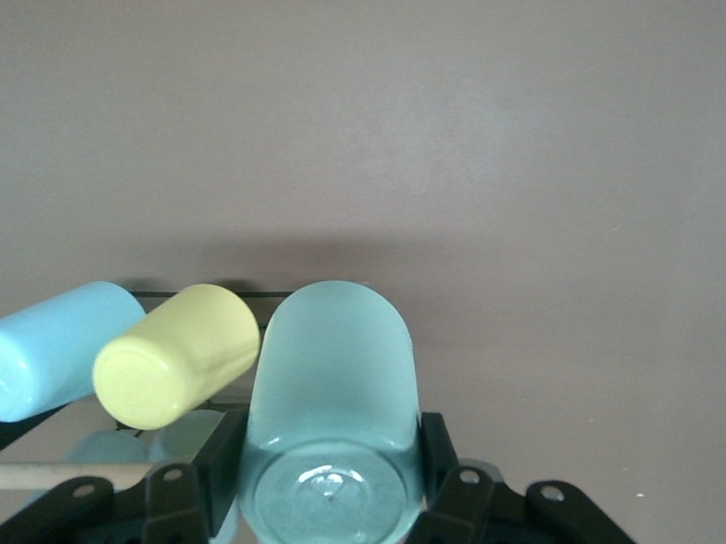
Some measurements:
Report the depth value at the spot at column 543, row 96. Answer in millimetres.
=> approximately 362 mm
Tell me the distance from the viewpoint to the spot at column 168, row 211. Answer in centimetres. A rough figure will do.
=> approximately 38 cm
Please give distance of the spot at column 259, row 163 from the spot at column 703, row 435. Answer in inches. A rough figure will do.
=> approximately 19 in
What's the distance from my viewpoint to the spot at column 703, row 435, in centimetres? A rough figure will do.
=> approximately 42 cm
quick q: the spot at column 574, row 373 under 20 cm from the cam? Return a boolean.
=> false
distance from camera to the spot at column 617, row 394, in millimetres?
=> approximately 414 mm
